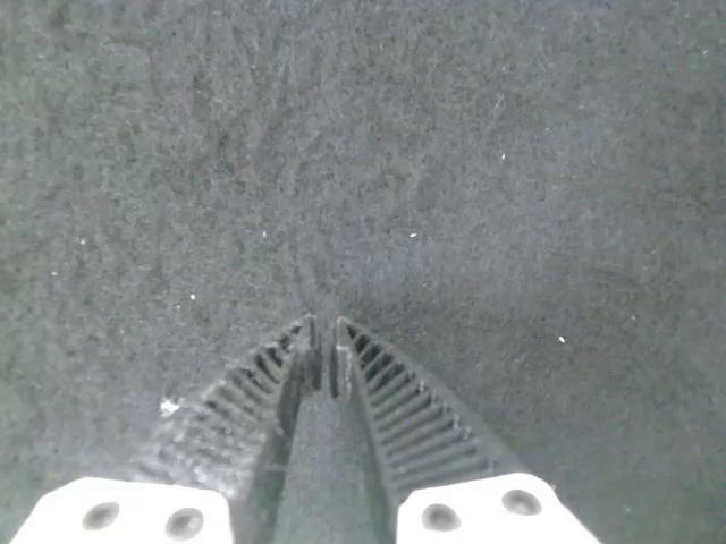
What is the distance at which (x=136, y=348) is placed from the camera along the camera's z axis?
133mm

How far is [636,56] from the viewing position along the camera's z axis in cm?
13.5

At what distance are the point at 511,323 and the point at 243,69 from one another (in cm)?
9.7

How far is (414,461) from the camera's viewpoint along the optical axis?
86 mm

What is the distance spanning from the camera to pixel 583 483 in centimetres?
12.8

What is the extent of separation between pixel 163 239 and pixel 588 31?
12.4cm

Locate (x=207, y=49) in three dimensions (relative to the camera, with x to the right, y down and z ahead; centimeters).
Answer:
(-4.1, -5.8, 14.0)

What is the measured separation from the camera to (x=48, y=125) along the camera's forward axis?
0.142 m

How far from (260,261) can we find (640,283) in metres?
0.096

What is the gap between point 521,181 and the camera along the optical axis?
0.134 m

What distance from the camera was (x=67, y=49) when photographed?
0.468 feet

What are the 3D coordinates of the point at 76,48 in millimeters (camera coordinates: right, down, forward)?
(-77, -60, 143)

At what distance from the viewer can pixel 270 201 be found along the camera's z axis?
0.137 meters

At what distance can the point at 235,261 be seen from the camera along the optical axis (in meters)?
0.134

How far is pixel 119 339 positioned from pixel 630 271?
5.14 inches

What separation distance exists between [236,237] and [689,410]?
0.123 metres

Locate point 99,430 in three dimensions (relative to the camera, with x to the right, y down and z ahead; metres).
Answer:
(-0.065, 0.042, 0.131)

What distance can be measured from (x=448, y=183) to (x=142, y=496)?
0.098 meters
